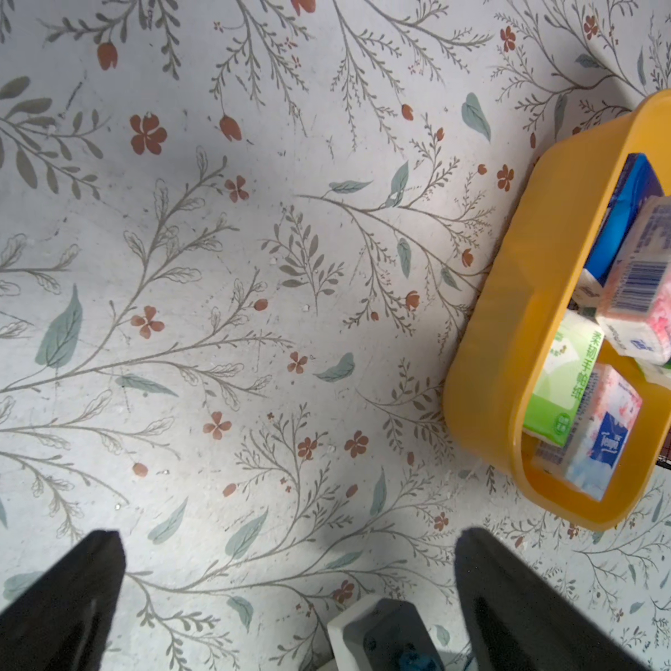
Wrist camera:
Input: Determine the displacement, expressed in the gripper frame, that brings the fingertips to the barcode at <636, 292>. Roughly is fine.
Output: Right 0.19 metres / up 0.02 metres / forward 0.13 metres.
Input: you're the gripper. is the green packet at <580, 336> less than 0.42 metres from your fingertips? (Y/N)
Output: Y.
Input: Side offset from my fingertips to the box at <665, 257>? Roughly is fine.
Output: Right 0.20 metres.
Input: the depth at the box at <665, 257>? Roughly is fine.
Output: About 0.20 metres.
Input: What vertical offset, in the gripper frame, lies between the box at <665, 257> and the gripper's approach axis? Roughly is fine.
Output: Up 0.03 metres.
